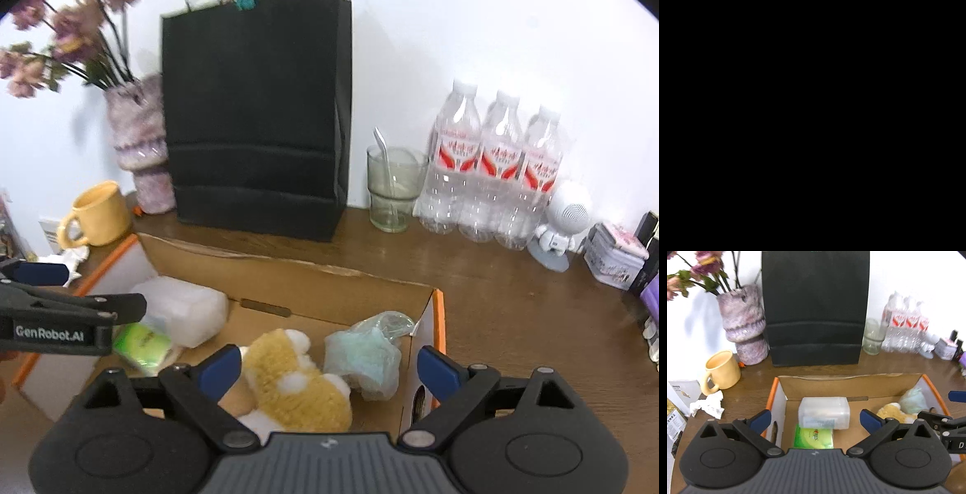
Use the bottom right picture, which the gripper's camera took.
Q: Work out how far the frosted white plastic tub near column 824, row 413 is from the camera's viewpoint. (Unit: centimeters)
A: 22.7
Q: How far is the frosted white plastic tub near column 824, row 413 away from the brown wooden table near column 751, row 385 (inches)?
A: 8.9
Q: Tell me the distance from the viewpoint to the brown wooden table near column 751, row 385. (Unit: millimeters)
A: 348
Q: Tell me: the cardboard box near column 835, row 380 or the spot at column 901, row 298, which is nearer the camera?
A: cardboard box near column 835, row 380
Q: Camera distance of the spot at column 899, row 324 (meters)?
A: 0.383
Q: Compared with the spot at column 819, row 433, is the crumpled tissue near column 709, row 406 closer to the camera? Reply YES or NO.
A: NO
